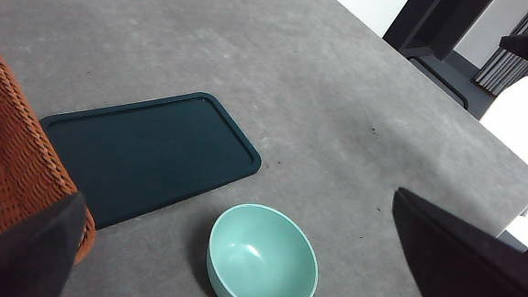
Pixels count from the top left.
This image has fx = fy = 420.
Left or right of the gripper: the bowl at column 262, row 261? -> The bowl at column 262, row 261? right.
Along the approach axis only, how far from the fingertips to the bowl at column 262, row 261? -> That'd be 0.274m.
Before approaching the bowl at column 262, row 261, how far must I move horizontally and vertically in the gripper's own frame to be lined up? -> It's 0.023m right and 0.264m down.
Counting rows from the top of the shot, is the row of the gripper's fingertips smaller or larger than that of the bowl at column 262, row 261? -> The row number is smaller for the gripper's fingertips.
